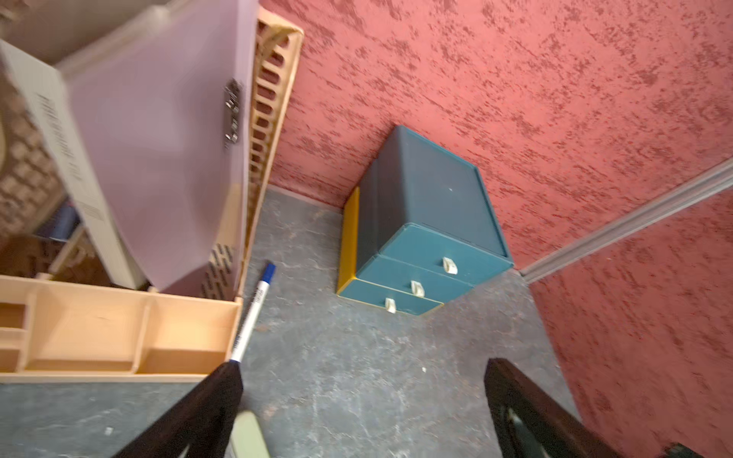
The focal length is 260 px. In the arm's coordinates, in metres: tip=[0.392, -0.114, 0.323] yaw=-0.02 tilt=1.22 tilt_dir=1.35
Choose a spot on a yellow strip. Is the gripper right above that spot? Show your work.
Yellow strip: pixel (349, 231)
Where the gripper would land: (244, 427)
Offset right in the image ≈ 0.109 m
Offset up in the image ≈ 0.288 m
Image right, in the arm's axes = (cos(yaw), sin(yaw)) = (cos(-0.02), sin(-0.02)) = (1.000, -0.020)
Image up, in the arm's axes = (-sin(yaw), cos(yaw)) = (0.020, 1.000)
Move = offset right * image right + offset up * image up = 0.109 * (1.000, -0.020) + 0.288 * (0.020, 1.000) = (0.115, 0.286) m
New position = tip + move = (0.392, -0.114) + (0.115, 0.286) = (0.507, 0.172) m
Distance to move = sqrt(0.115^2 + 0.286^2) = 0.308 m
Lined up (within 0.02 m)? 0.308 >= 0.02, so no
